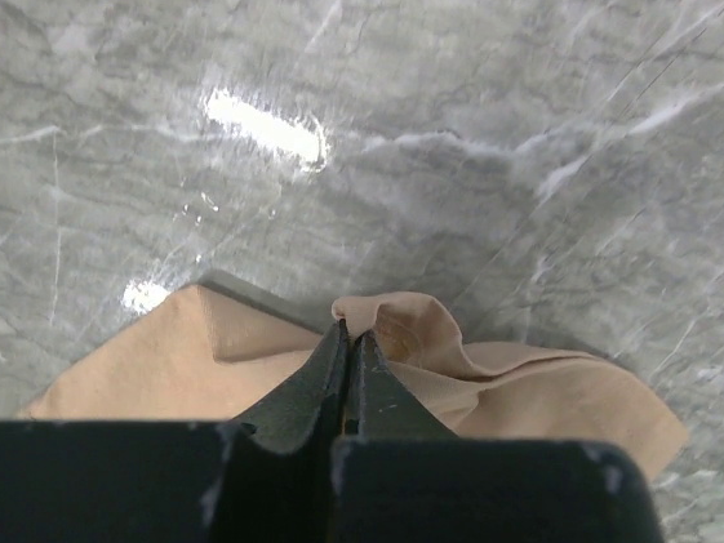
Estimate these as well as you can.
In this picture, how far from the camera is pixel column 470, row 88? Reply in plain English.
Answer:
Estimated at 0.170 m.
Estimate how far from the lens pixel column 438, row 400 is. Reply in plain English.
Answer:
About 0.173 m.
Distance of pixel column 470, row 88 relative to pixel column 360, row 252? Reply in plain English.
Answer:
It's about 0.067 m.
